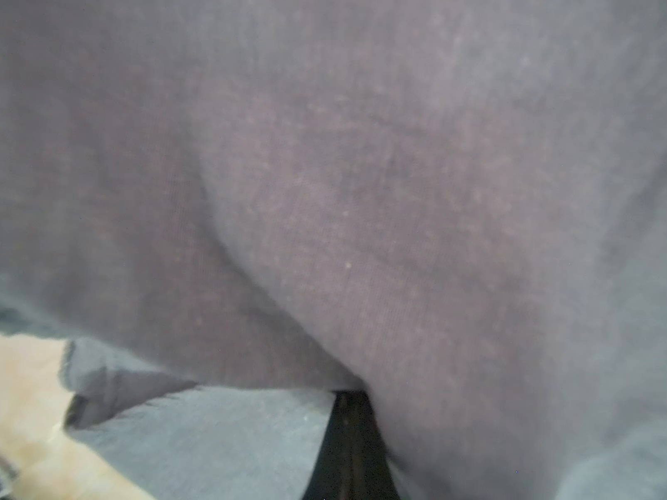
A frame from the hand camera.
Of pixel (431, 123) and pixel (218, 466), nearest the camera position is pixel (431, 123).
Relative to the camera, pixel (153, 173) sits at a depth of 0.088 metres.
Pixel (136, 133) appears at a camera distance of 0.086 metres.
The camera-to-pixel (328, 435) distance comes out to 0.073 metres.
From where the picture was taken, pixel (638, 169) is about 0.067 metres away.
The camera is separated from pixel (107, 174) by 0.089 metres.
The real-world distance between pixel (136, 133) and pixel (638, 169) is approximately 0.138 metres.
